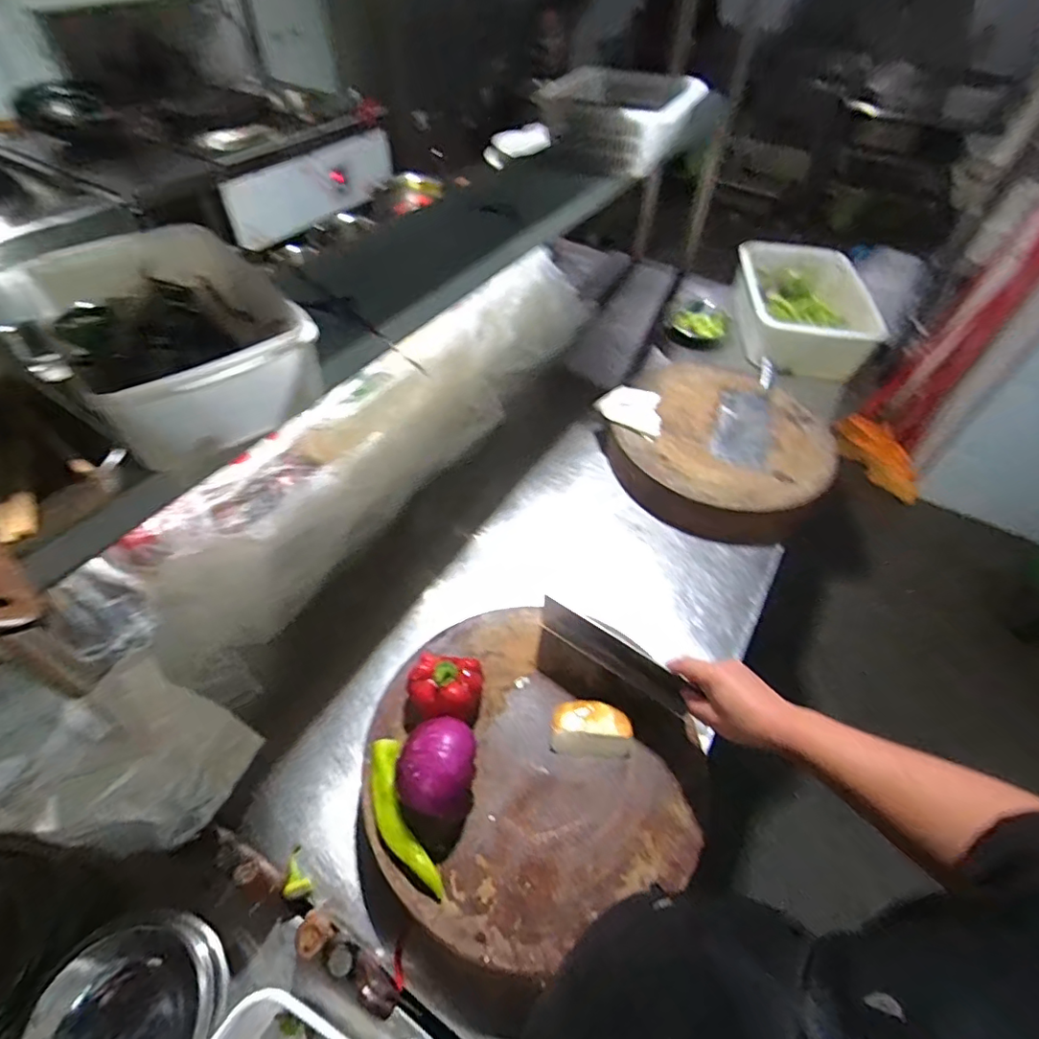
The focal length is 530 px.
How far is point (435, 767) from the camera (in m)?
0.55
